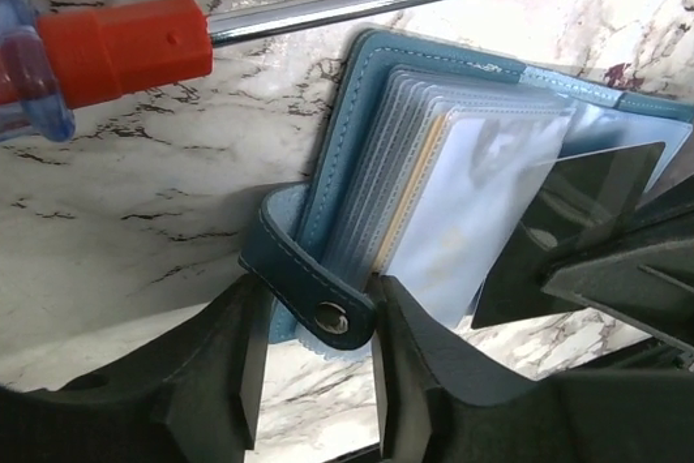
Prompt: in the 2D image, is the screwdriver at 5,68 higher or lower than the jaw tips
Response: higher

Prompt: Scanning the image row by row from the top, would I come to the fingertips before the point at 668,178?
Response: no

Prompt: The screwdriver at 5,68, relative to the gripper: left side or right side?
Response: left

